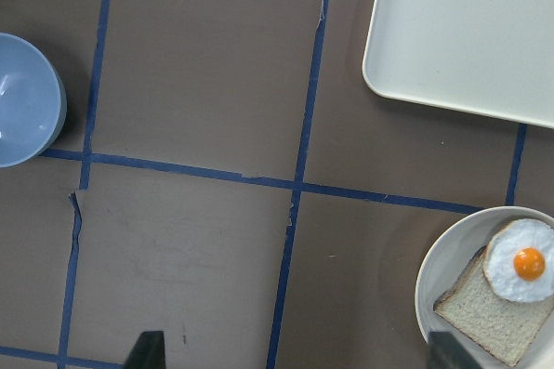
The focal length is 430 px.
Input: I want to know the distance between the gripper fingertips and the bread at [499, 324].
a. 886 mm b. 417 mm
Output: b
Input: Along the gripper's axis, how far is the plate at [455, 246] ahead of the jaws?
a. 222 mm b. 322 mm
Output: b
Input: How much do the fingers need to go left or right to get in line with the plate at [455, 246]?
a. left 206 mm b. right 206 mm
Output: b
